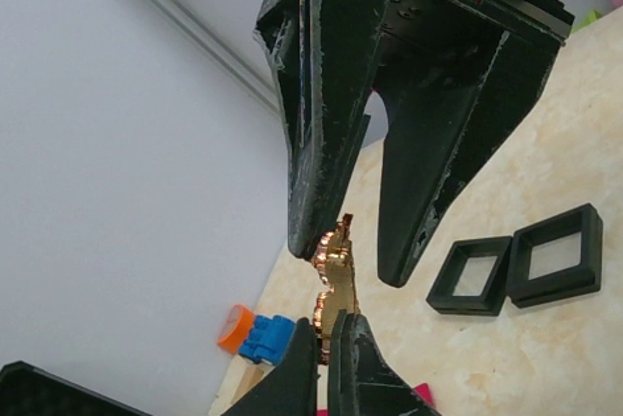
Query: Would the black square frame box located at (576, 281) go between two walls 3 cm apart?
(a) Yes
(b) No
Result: b
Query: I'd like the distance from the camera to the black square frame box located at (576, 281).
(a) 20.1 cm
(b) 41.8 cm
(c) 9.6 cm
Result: b
